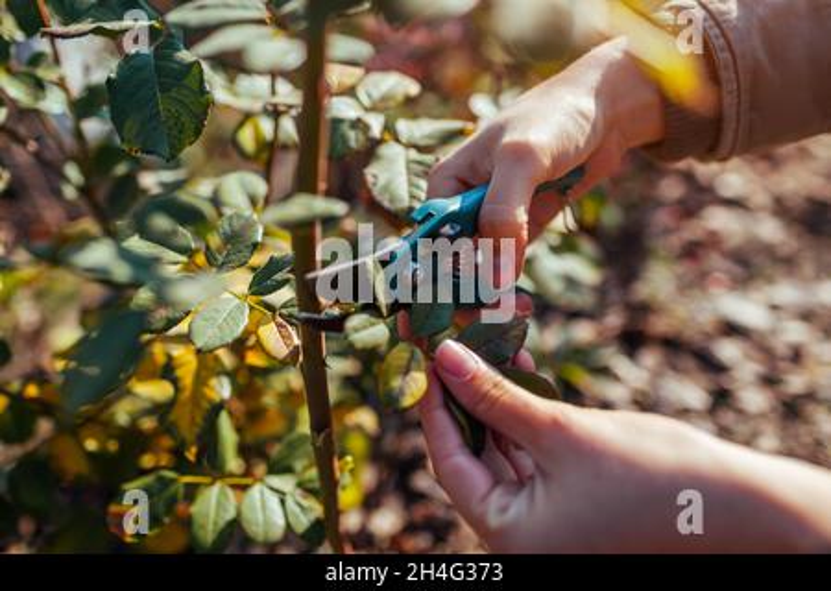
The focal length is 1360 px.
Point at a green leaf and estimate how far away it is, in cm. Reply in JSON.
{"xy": [159, 100], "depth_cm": 66.4}
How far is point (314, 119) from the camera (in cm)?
61.3
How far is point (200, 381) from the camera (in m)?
0.809
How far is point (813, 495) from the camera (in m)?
0.634
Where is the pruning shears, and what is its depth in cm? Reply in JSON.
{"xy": [431, 226], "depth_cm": 71.7}
